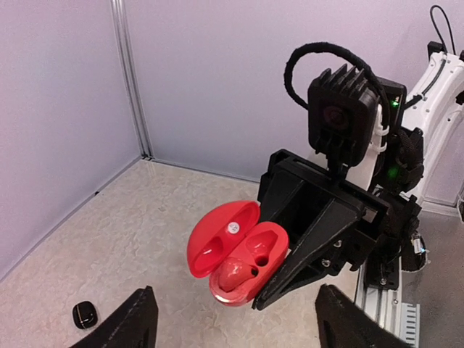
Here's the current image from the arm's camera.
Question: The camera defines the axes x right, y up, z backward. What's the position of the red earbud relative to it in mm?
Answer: 1, -43, -110

